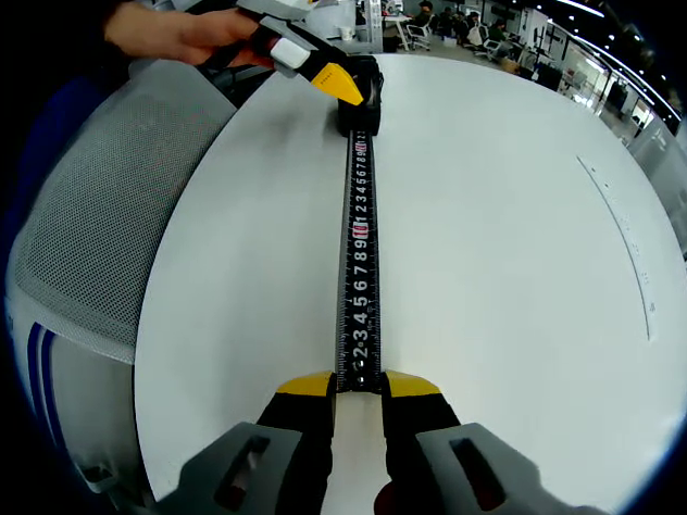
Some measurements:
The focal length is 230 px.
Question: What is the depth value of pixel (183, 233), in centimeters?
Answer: 20.1

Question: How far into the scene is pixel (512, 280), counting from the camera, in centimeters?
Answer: 13.7

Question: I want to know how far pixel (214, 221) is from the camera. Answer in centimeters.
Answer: 20.0

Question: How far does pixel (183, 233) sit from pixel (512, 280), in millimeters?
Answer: 305

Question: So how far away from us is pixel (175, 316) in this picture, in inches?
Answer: 6.2

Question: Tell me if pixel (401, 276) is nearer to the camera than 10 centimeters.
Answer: no

